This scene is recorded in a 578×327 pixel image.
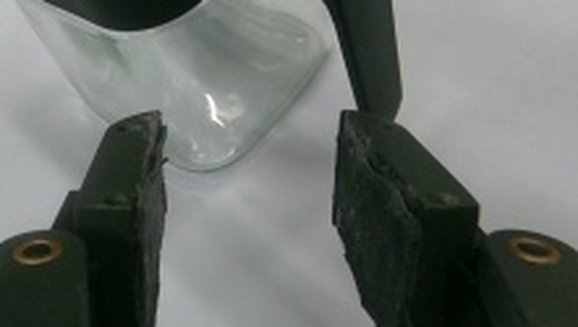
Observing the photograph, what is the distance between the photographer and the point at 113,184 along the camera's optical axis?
7.6 cm

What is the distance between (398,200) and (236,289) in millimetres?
88

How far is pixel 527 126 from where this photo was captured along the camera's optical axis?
17.3 cm

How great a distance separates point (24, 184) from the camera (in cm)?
18.1

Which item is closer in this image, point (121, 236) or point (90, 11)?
point (121, 236)

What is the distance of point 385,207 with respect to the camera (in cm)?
8.3

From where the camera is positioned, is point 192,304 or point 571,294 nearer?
point 571,294

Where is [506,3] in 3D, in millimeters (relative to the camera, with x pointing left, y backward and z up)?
(-71, -196, 53)

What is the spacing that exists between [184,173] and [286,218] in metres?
0.036

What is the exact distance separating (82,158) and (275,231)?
7.1 centimetres

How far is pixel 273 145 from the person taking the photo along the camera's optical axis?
0.179 meters

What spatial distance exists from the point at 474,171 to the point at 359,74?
54 millimetres

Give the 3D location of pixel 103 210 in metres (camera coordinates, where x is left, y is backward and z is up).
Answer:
(0.023, -0.070, -0.006)

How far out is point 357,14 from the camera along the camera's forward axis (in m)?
0.120

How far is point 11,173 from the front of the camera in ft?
0.604

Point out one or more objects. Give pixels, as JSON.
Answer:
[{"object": "jar", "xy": [176, 35]}]

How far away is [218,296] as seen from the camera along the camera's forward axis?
0.512 feet

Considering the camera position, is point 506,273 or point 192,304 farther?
point 192,304
